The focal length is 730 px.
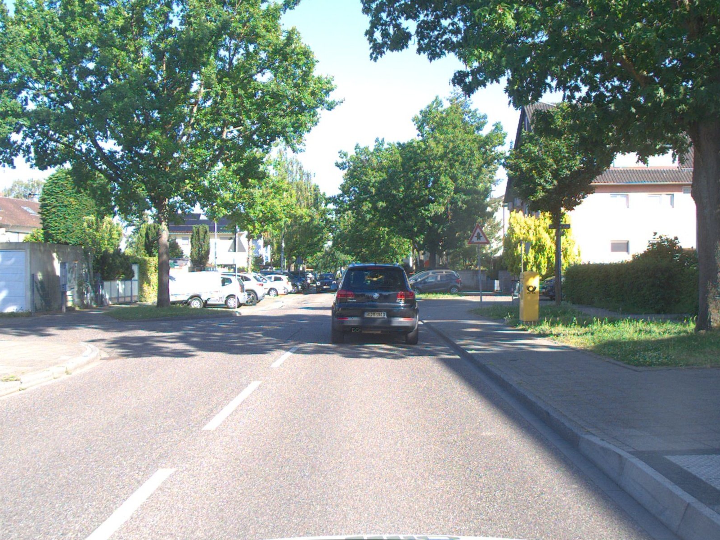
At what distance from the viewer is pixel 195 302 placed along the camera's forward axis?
102 feet

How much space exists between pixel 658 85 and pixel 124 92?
15871mm

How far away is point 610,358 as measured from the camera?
440 inches

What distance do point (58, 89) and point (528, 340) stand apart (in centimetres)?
1847

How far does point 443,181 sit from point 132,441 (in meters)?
44.2

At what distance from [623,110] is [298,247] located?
64.1 metres

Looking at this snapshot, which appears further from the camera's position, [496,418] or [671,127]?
[671,127]

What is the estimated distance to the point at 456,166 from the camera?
50.6m

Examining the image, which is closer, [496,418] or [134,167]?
[496,418]

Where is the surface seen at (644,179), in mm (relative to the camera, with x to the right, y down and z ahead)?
(18133, -5509, 46202)

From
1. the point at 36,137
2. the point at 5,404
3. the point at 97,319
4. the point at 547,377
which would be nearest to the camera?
the point at 5,404

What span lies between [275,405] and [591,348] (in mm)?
6815

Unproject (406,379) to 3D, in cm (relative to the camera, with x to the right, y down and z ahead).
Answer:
(64, 145, 1006)

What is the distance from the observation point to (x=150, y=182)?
28.3 meters

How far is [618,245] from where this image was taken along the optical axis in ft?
154

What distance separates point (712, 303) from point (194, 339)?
10.7 metres

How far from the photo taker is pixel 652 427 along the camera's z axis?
20.7ft

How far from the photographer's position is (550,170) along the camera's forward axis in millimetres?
23296

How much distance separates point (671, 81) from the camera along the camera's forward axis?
489 inches

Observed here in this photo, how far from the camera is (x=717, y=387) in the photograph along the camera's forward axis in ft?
26.7

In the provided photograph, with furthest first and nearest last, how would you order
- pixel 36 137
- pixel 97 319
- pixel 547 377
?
1. pixel 97 319
2. pixel 36 137
3. pixel 547 377

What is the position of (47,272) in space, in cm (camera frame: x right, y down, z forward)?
(-1148, 8, 2681)

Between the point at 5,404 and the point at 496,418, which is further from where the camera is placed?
the point at 5,404
